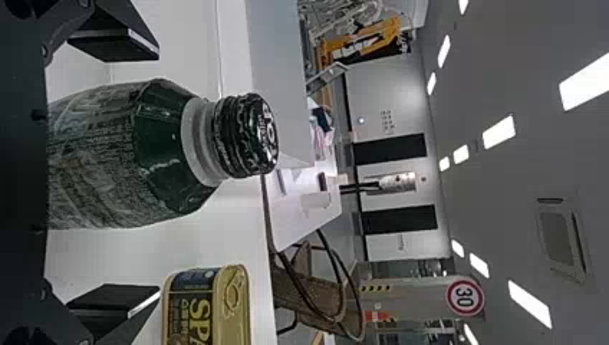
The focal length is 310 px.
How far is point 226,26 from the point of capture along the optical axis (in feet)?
1.449

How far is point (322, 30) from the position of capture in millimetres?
5243

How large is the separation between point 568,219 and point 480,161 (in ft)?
9.239

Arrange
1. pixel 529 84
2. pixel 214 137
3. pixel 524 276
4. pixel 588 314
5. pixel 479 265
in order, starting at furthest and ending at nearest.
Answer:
pixel 479 265, pixel 524 276, pixel 529 84, pixel 588 314, pixel 214 137

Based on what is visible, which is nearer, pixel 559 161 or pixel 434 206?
pixel 559 161

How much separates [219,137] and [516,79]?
4719mm

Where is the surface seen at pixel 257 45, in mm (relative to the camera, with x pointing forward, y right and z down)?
(497, -82, -201)

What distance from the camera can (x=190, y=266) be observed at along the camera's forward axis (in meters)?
0.294

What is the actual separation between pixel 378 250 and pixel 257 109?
33.612 feet

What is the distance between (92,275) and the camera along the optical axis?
20.0 centimetres

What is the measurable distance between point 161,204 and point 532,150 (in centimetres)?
448.1

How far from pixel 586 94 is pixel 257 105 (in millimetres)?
3360

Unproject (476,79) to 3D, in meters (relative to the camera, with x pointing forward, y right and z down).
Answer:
(5.419, 2.915, -1.597)

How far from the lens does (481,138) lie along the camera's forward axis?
5.468 meters

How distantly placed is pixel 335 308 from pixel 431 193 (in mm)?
8733

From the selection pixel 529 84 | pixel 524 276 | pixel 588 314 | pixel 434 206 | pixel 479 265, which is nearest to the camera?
pixel 588 314

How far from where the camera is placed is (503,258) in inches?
201.24

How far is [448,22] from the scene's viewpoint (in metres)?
6.590

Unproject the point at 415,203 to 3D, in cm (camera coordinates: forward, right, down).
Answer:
(942.6, 321.7, 97.9)

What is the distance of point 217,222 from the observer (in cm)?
35.5

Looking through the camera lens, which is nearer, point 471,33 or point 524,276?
point 524,276

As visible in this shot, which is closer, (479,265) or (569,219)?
(569,219)

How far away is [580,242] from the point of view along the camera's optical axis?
9.474 feet
